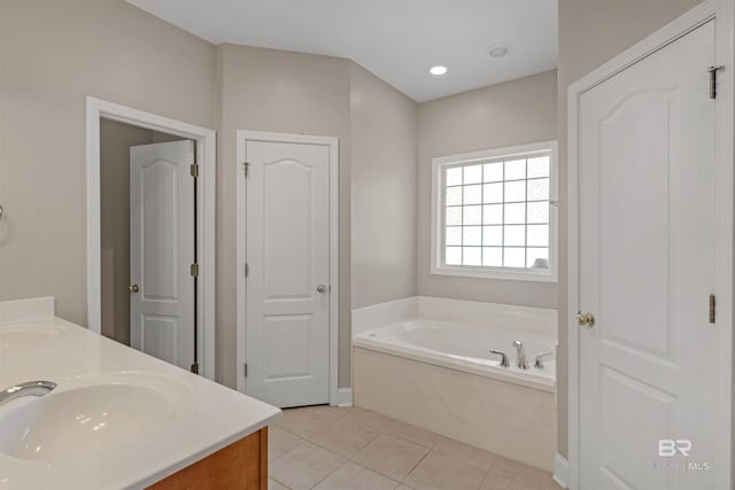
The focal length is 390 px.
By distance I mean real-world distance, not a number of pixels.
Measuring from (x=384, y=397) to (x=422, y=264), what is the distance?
147 cm

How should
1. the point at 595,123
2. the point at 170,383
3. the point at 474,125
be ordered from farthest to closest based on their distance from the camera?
the point at 474,125
the point at 595,123
the point at 170,383

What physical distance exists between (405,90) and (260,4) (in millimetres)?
1616

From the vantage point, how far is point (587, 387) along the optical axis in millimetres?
1825

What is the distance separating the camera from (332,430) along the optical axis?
2562 mm

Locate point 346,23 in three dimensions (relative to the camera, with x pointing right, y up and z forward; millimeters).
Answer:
(-140, 1460, 2537)

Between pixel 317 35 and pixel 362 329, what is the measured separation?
2.20m

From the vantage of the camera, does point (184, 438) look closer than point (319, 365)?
Yes

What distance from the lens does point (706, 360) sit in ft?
4.17

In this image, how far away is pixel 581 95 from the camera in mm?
1871

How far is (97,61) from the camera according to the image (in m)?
2.14

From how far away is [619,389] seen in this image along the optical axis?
1.65m

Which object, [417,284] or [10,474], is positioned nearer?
[10,474]

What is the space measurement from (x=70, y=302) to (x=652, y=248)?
273 cm

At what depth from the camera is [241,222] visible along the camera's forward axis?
9.10 feet

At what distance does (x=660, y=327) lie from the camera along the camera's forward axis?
1451mm

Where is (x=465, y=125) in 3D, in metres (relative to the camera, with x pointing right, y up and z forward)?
(0.91, 1.11, 3.58)

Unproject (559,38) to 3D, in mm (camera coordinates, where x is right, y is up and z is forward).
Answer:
(1006, 1082, 2016)

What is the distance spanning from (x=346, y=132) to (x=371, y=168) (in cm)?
39

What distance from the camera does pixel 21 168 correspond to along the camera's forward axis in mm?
1848

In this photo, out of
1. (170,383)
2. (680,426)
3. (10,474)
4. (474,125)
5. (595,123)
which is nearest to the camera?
(10,474)

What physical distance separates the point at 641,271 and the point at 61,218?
2726 mm

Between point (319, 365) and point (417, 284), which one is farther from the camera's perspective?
point (417, 284)
